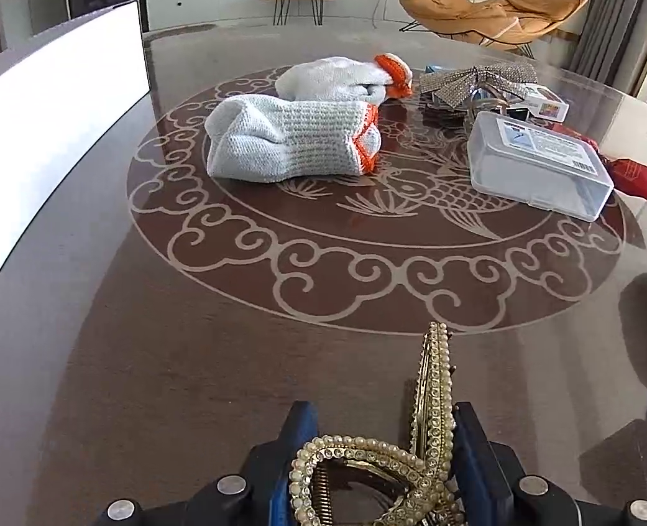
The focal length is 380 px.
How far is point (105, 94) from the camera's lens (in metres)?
0.296

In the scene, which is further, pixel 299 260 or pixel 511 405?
pixel 299 260

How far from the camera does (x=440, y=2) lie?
1.784 meters

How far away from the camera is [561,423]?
0.134 m

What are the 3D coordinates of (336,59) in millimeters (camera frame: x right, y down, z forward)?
(5, -167, 283)

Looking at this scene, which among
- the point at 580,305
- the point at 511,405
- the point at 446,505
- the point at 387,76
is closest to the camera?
the point at 446,505

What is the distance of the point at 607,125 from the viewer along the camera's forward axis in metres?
0.375

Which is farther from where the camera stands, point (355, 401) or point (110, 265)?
point (110, 265)

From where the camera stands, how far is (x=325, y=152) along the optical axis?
22.6cm

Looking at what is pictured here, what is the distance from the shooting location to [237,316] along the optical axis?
0.173 m

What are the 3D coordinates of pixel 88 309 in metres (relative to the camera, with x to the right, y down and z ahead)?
(-0.127, 0.020, 0.176)

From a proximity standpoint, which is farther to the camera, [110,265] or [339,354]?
[110,265]

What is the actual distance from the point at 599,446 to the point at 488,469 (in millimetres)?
105

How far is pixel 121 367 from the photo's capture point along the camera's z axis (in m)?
0.154

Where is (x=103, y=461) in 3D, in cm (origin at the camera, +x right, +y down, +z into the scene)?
(-9.5, 7.7, 12.4)

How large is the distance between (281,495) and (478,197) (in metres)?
0.222

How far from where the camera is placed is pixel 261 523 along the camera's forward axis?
65 mm

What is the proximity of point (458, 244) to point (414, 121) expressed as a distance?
0.152 metres

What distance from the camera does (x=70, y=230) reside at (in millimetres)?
219

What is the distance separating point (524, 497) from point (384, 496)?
0.071m

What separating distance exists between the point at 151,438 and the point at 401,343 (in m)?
0.116

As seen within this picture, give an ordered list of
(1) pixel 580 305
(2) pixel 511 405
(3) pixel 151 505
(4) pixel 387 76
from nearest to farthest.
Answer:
(3) pixel 151 505
(2) pixel 511 405
(1) pixel 580 305
(4) pixel 387 76

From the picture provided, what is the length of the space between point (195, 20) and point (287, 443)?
11.240 feet
